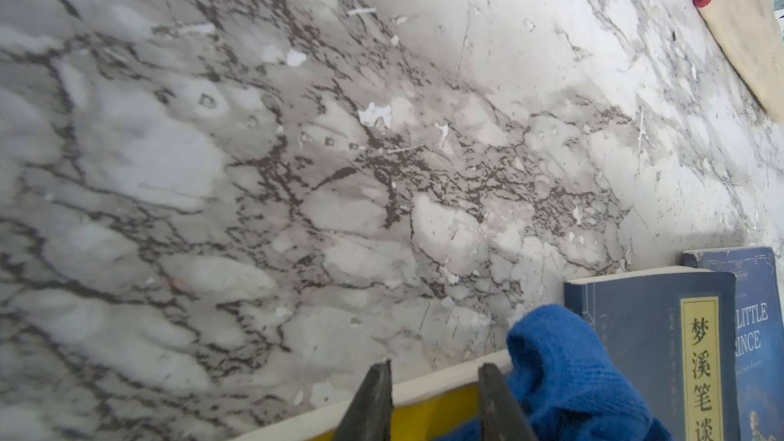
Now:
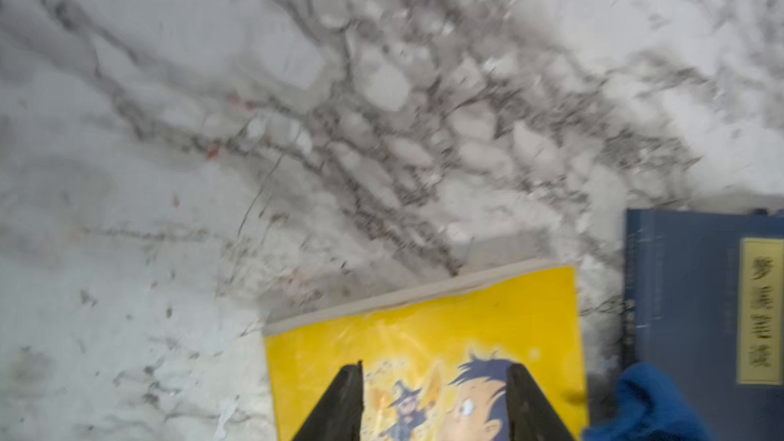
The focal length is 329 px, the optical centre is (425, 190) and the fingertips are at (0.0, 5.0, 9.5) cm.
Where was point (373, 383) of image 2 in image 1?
out of view
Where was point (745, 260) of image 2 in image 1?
[685, 324]
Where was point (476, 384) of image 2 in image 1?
out of view
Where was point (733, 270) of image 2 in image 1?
[675, 337]
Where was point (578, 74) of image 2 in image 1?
[497, 121]
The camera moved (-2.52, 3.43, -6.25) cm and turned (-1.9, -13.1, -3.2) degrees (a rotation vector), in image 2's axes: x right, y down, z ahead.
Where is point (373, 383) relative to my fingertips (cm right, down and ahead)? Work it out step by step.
Same point in image 1: out of view, so can't triangulate
Depth by eye ≈ 13.8 cm
Right of the camera ≈ -2.2 cm
Down from the camera ≈ 7.6 cm
From the fingertips = (right, down, depth) - fingertips = (-2.2, 7.6, 13.8) - (0.0, 5.0, 9.5) = (-2.2, 2.6, 4.3) cm
Between the fingers? no
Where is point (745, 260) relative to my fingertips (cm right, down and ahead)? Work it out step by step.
Same point in image 1: (685, 324)
Lens distortion: small
With the camera's turn undone = (685, 324) rotated by (1.9, 13.1, 3.2) degrees = (820, 363)
Disparity in y = 363 - 260 = 103 px
Pixels from centre = 363 - 190 = 173 px
Depth = (focal length × move down - pixels from centre × move ahead) / disparity = (329 × 3.43 - 173 × (-6.25)) / 103 = (1128.47 - (-1081.25)) / 103 = 2209.72 / 103 = 21.5 cm
Right of the camera ≈ 20.9 cm
Down from the camera ≈ 4.3 cm
From the fingertips = (right, down, depth) - fingertips = (20.9, 4.3, 21.5) - (0.0, 5.0, 9.5) = (20.9, -0.7, 12.0) cm
Between the fingers? no
